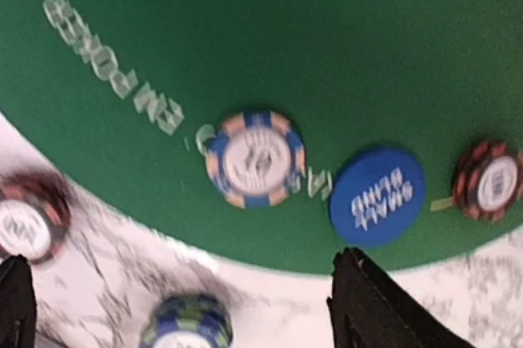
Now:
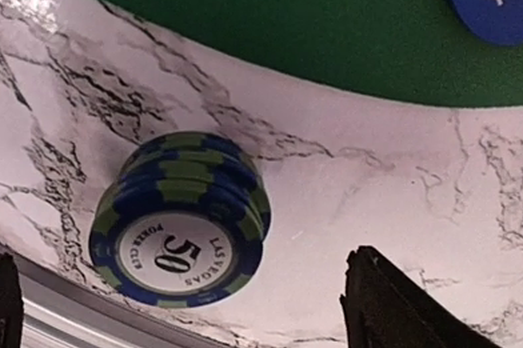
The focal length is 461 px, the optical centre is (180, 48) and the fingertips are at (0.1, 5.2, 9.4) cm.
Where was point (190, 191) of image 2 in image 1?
[191, 323]
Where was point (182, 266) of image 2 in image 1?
out of view
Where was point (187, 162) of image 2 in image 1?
[190, 309]
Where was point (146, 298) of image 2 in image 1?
out of view
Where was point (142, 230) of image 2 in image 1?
[167, 342]
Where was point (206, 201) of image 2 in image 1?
[200, 329]
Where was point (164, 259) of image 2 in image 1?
out of view
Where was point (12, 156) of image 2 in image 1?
[88, 301]
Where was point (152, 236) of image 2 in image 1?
[172, 346]
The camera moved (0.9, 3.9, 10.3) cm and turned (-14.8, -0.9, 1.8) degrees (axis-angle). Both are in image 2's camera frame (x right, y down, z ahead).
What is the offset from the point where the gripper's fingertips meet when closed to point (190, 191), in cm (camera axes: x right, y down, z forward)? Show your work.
Same point in image 1: (191, 323)
Lens distortion: too large to triangulate
Estimated depth ≈ 9.1 cm
Right of the camera = (x - centre x) × depth / focal length = (190 - 180) × 9.1 / 461 = 0.2 cm
Down from the camera = (y - centre y) × depth / focal length = (191 - 48) × 9.1 / 461 = 2.8 cm
Offset = (right, down, depth) - fingertips = (0.2, 2.8, 9.1) - (0.1, 5.2, 9.4) = (0.1, -2.4, -0.3) cm
Between the fingers? no
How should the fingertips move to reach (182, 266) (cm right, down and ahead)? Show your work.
Same point in image 1: out of view, so can't triangulate
Estimated depth ≈ 9.8 cm
Right of the camera ≈ 0.0 cm
Down from the camera ≈ 5.0 cm
Offset = (right, down, depth) - fingertips = (0.0, 5.0, 9.8) - (0.1, 5.2, 9.4) = (-0.1, -0.2, 0.4) cm
Between the fingers? yes
